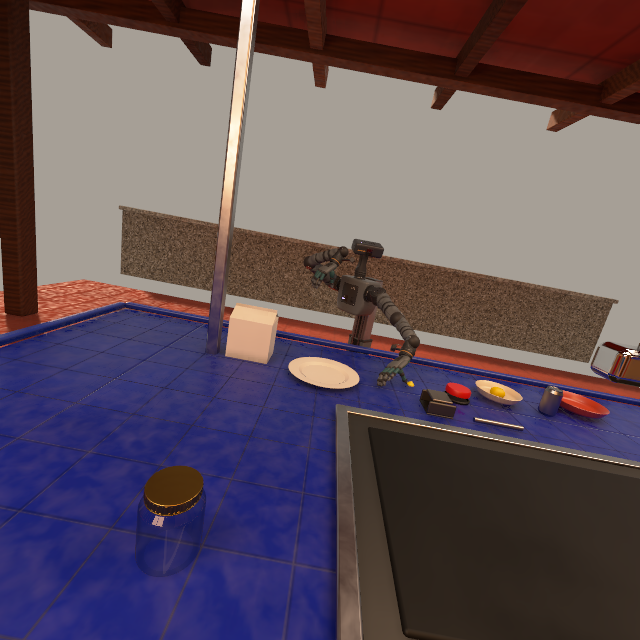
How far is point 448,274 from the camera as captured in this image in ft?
21.058

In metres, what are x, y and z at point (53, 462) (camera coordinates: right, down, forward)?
(-0.550, 0.294, 0.661)

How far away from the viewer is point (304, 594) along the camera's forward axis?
1.659 feet

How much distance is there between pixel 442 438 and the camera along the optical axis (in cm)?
100.8

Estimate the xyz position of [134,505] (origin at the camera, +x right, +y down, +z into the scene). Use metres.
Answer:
(-0.348, 0.348, 0.601)

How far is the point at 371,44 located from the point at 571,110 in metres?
2.102

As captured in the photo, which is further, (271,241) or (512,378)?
(271,241)

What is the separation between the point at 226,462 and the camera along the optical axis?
75.2 centimetres

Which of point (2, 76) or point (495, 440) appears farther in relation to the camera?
point (2, 76)

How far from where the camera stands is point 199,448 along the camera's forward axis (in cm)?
78.1

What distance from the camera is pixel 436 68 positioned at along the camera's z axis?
10.018ft

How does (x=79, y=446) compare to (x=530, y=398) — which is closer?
(x=79, y=446)

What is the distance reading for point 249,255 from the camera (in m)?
6.519

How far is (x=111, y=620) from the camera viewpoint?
430 mm

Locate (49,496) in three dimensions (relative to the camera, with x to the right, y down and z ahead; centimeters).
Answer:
(-49.5, 32.3, 58.7)

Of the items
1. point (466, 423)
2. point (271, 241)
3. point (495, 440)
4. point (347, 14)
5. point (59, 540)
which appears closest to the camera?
point (59, 540)

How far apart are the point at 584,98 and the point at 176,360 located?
422.9 centimetres

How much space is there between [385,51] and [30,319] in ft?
15.340

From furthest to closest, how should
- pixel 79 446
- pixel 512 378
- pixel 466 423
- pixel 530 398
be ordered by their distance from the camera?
1. pixel 512 378
2. pixel 530 398
3. pixel 466 423
4. pixel 79 446

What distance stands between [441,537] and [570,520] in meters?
0.363

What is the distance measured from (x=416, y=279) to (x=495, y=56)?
3787 millimetres

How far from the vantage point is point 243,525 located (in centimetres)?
60.2

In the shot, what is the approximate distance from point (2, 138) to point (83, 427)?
4.081 metres
